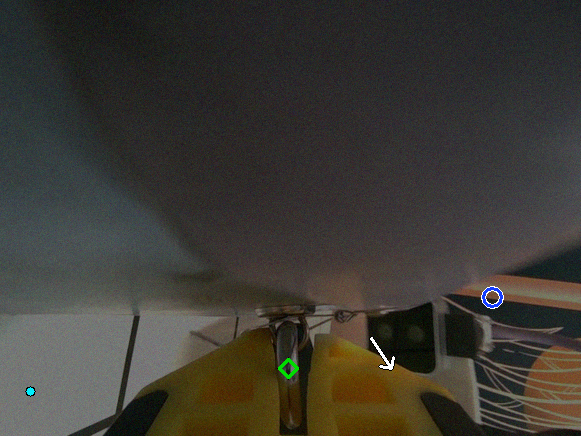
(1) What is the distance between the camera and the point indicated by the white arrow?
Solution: I'd say 7.2 cm.
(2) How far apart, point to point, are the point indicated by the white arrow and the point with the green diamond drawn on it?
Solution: Roughly 2.1 cm in a straight line.
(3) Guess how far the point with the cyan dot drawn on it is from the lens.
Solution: 10.1 cm or so.
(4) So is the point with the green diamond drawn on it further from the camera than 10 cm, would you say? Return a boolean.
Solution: false
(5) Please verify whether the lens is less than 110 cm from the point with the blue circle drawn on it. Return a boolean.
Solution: true
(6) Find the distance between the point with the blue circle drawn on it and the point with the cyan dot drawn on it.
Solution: Looks like 64.8 cm.
